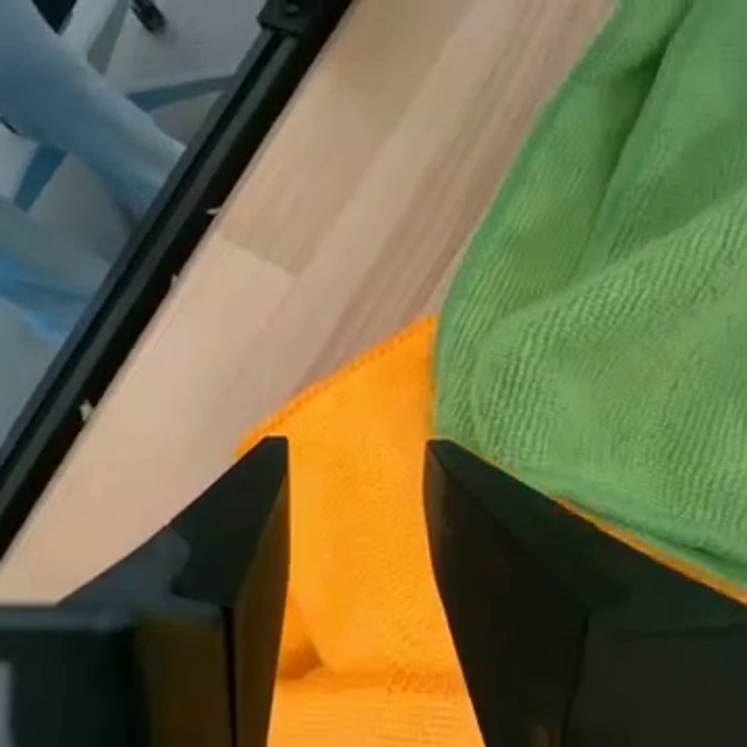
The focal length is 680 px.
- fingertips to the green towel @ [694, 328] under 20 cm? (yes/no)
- yes
